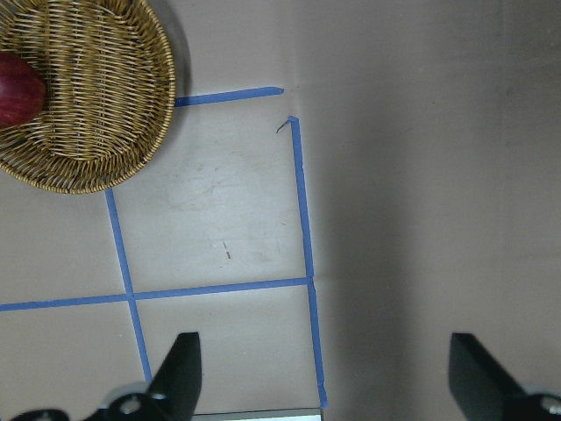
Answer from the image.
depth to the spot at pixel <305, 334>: 0.532 metres
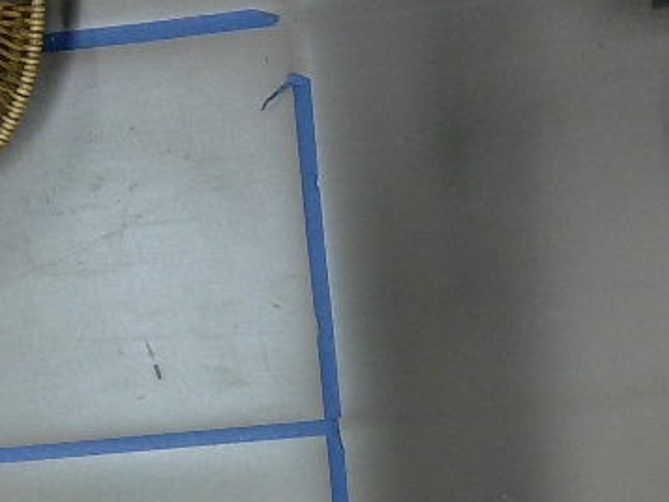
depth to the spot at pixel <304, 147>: 0.477 metres
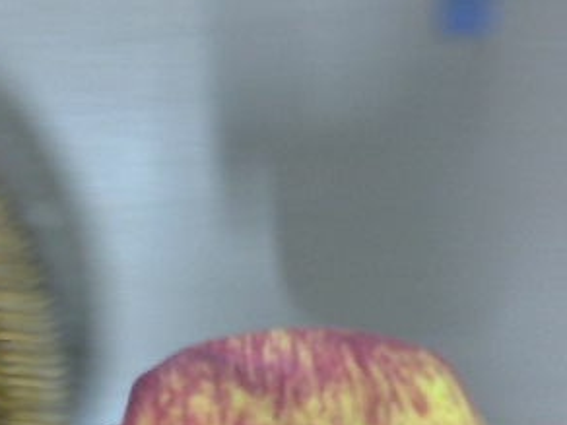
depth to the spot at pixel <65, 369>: 0.275 metres
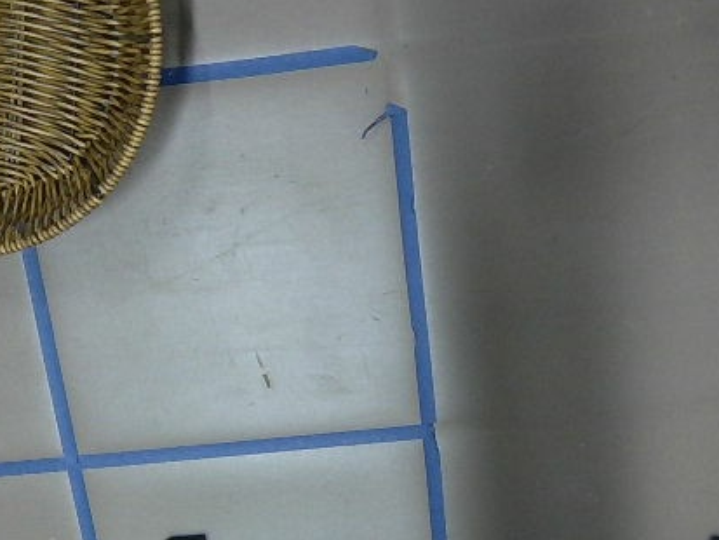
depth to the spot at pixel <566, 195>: 0.478 metres
